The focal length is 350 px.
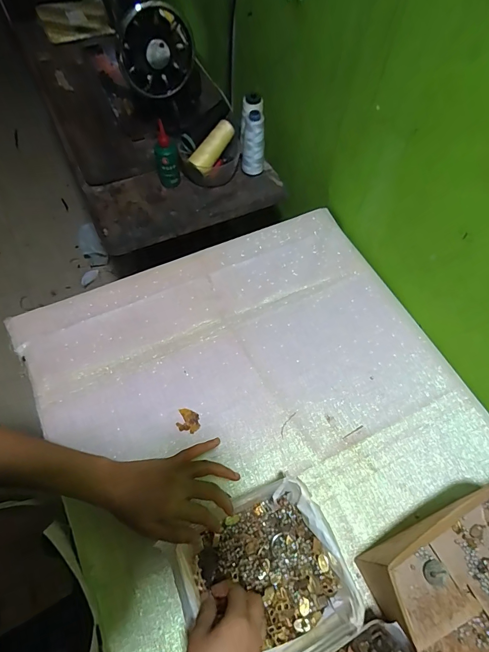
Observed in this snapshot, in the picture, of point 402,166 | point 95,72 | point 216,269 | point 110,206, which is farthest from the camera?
point 95,72

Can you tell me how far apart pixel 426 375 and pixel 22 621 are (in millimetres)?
559

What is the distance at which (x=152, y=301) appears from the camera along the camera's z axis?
1.998ft

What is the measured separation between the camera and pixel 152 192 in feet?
2.402

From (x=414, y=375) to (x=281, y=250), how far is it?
1.036 ft

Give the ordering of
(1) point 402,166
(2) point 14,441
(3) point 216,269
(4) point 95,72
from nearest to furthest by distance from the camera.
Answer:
(2) point 14,441
(1) point 402,166
(3) point 216,269
(4) point 95,72

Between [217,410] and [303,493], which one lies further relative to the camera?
[217,410]

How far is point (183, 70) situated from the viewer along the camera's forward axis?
0.699 meters

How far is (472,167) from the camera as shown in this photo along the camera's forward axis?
0.436 m

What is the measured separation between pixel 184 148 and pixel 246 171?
129 mm

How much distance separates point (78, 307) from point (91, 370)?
117 mm

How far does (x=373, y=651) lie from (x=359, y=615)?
0.031 m

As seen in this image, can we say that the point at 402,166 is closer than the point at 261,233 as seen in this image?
Yes

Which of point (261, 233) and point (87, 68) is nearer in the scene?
point (261, 233)

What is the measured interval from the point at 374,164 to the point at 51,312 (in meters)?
0.569

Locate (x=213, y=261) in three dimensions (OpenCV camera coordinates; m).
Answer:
(-0.056, -0.110, 0.645)

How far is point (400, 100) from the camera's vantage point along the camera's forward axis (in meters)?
0.495

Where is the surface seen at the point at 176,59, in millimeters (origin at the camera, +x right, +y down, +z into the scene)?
(-118, -460, 678)

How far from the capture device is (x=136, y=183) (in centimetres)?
74.5

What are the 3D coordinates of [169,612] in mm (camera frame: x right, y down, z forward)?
(-91, 346, 390)

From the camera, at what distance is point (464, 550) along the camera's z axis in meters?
0.409

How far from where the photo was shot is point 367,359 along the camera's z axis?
56.3 centimetres

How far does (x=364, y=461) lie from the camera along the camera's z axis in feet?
1.580
